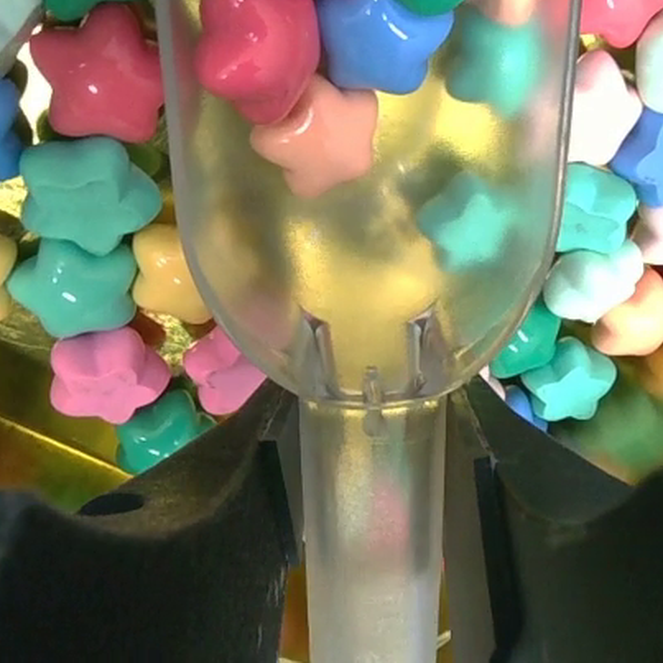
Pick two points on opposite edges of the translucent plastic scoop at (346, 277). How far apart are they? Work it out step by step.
Real size ≈ 5.4 cm
Endpoints: (201, 287), (547, 264)
Apparent size = sqrt((547 - 201)^2 + (287 - 264)^2) = 347 px
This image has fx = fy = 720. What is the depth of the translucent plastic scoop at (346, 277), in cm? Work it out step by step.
Distance = focal length * real size / apparent size = 720 * 5.4 / 347 = 11.2 cm
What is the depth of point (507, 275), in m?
0.111
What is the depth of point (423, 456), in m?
0.116
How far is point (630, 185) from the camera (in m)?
0.151
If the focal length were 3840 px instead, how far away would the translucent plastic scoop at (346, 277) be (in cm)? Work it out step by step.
Distance = focal length * real size / apparent size = 3840 * 5.4 / 347 = 59.8 cm
